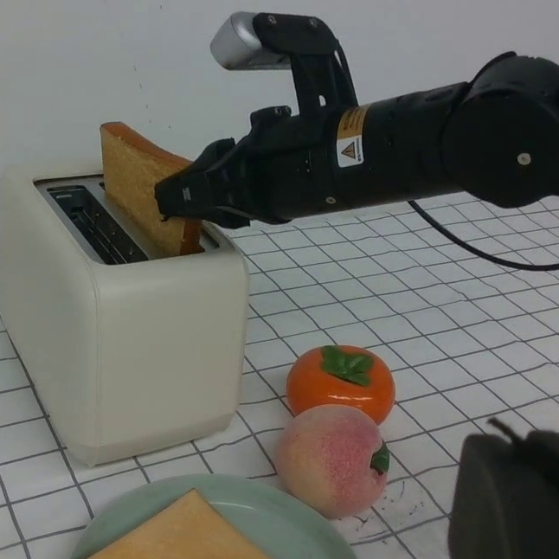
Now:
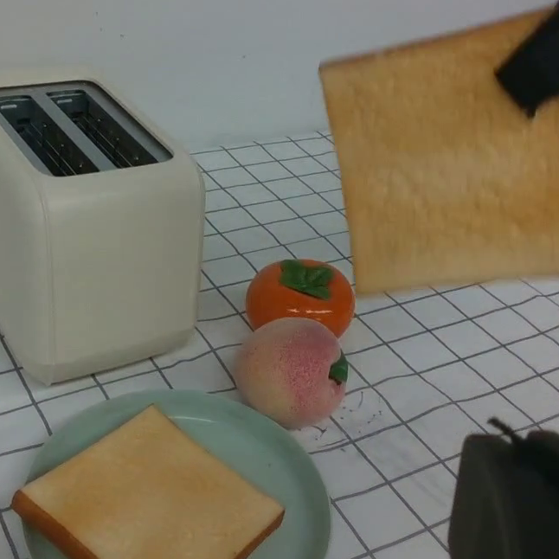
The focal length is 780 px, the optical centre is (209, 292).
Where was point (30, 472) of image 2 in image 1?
[73, 556]
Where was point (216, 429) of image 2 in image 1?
[257, 516]
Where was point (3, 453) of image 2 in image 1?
[45, 535]
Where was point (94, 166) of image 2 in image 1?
[143, 254]
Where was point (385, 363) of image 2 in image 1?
[427, 453]
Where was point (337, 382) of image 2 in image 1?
[378, 472]
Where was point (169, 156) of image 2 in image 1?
[215, 245]
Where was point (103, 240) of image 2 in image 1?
[150, 326]
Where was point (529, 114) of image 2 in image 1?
moved
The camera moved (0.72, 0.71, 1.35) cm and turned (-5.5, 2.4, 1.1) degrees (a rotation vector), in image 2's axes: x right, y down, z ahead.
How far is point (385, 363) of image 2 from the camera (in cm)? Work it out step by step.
In image 1: (427, 453)
Lens distortion: small
Without the rotation = (427, 453) rotated by (5.5, -2.4, -1.1) degrees = (391, 371)
Parallax in y = 371 - 363 = 8 px, too small to triangulate
Estimated depth ≈ 63.0 cm
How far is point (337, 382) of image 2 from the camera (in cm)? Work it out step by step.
In image 1: (378, 472)
Lens distortion: small
Without the rotation = (378, 472) rotated by (5.5, -2.4, -1.1) degrees = (344, 391)
Parallax in y = 391 - 382 = 9 px, too small to triangulate
Estimated depth ≈ 52.2 cm
